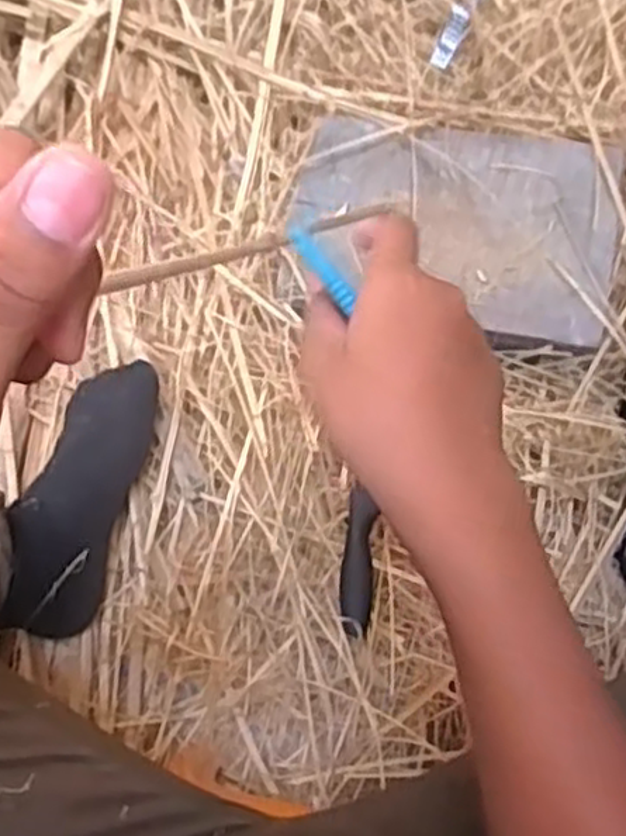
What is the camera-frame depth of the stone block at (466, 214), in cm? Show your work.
Edge pixels: (287, 218), (617, 251)
Actual size parallel to the image plane ≈ 28.6 cm
Size in pixels = sqrt((617 - 287)^2 + (251 - 218)^2) = 332 px
Focal length ≈ 900 px
Depth = focal length * actual size / size in pixels = 900 * 28.6 / 332 = 77.5 cm
